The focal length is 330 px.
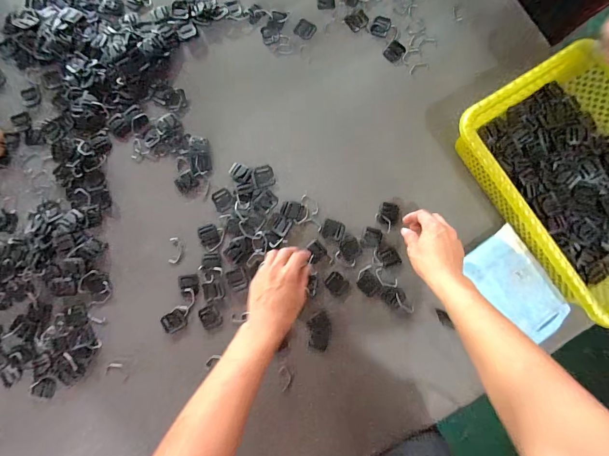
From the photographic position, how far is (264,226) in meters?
0.535

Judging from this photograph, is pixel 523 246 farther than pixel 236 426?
Yes

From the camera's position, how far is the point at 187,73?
1.866ft

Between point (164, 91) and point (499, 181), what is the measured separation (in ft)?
1.792

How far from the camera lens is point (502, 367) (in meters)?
0.307

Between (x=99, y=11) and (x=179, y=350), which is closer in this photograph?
(x=179, y=350)

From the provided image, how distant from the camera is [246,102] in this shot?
1.859ft

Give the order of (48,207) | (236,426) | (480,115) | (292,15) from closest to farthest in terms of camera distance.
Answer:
(236,426) < (480,115) < (48,207) < (292,15)

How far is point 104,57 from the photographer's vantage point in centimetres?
55.9

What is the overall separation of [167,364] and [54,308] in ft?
0.643

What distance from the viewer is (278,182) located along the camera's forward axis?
54.8cm

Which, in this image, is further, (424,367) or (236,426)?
(424,367)

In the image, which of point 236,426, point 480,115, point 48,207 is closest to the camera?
point 236,426

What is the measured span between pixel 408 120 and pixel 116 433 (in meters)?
0.674

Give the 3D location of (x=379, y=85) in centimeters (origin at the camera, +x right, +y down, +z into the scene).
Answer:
(13.0, -24.9, 57.8)

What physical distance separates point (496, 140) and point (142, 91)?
597 mm

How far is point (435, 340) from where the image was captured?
515mm

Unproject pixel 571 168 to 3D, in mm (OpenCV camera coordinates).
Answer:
(423, -94, 526)

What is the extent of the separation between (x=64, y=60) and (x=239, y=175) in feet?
1.197

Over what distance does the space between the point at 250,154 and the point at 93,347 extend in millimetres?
388

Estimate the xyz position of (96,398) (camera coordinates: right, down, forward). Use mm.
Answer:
(-315, 258, 501)

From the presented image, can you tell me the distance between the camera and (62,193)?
1.776 feet

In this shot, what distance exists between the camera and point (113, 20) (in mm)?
581
